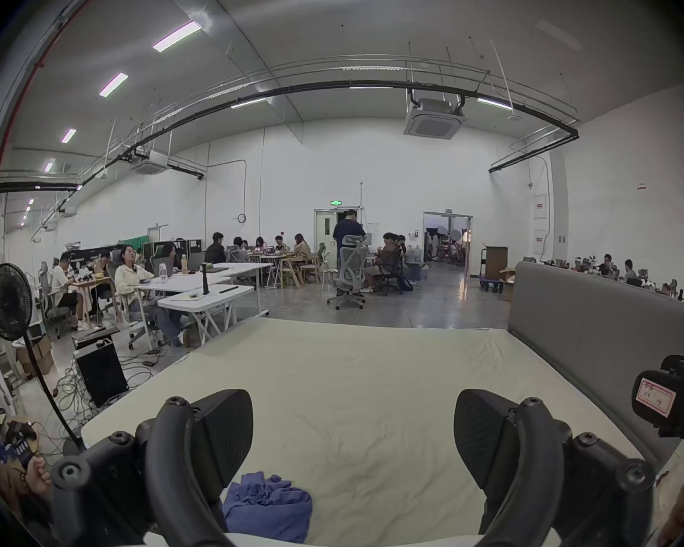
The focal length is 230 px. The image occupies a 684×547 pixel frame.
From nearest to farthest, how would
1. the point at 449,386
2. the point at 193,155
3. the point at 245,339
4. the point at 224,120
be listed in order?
the point at 449,386 → the point at 245,339 → the point at 224,120 → the point at 193,155

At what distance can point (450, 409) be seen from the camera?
681 millimetres

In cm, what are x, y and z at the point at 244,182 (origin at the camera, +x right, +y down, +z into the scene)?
(-354.6, -333.5, 748.5)

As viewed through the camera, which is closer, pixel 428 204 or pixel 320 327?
pixel 320 327

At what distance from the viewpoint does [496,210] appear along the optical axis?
6.520 m

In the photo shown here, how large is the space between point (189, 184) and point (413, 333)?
10.179m

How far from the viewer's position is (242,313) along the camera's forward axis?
10.932ft

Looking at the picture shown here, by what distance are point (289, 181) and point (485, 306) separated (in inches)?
268.84

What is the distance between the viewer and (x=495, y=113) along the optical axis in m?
4.785

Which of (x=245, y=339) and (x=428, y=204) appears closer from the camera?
(x=245, y=339)

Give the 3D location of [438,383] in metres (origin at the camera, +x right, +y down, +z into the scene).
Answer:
(0.415, 0.472, 0.855)

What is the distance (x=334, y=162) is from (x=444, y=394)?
7.558m

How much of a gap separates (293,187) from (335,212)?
5.687 feet

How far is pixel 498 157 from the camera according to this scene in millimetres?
6198

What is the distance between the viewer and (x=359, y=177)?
23.045ft

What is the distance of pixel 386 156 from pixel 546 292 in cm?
705.4

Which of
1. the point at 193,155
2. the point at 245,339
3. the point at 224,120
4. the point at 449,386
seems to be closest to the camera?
the point at 449,386

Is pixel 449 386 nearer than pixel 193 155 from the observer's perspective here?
Yes

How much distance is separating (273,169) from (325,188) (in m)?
2.029

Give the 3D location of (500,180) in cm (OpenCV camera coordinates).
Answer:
(547.1, -334.0, 632.8)

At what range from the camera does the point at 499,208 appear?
649.6 cm

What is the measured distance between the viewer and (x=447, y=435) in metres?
0.557

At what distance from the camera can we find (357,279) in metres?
3.838
